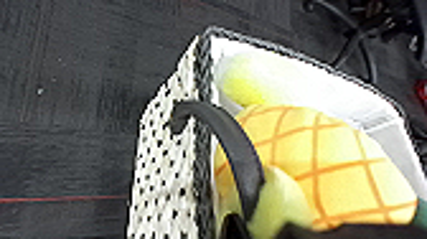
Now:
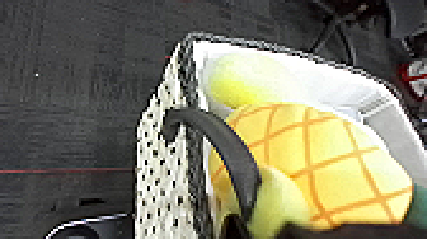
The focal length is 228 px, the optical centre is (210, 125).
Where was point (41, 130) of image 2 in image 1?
[42, 154]
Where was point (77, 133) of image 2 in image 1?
[81, 156]
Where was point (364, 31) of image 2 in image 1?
[385, 46]
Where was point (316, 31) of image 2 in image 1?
[337, 45]
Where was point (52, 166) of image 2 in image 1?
[51, 194]
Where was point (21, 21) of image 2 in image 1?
[26, 30]
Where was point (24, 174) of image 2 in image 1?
[20, 203]
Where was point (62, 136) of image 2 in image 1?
[64, 159]
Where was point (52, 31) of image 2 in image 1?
[58, 42]
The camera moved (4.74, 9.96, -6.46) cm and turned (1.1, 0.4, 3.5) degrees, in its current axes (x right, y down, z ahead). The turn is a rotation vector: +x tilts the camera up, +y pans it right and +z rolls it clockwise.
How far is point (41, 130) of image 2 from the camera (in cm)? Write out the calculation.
Match in image 1: (42, 154)
Lens distortion: small
Without the rotation = (42, 154) rotated by (-1.1, -0.4, -3.5) degrees = (41, 169)
Parallax in y = 169 - 130 = 39 px
Pixels from centre = 169 - 125 = 44 px
Depth = (focal length · move down - pixels from centre · move ahead) / parallax = (228 · 9.96 - 44 · (-6.46)) / 39 = (2270.88 - (-284.24)) / 39 = 2555.12 / 39 = 65.5 cm
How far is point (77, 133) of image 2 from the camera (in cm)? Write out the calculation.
Match in image 1: (81, 156)
Lens distortion: small
Without the rotation = (81, 156) rotated by (-1.1, -0.4, -3.5) degrees = (81, 169)
Parallax in y = 169 - 133 = 36 px
Pixels from centre = 169 - 125 = 44 px
Depth = (focal length · move down - pixels from centre · move ahead) / parallax = (228 · 9.96 - 44 · (-6.46)) / 36 = (2270.88 - (-284.24)) / 36 = 2555.12 / 36 = 71.0 cm
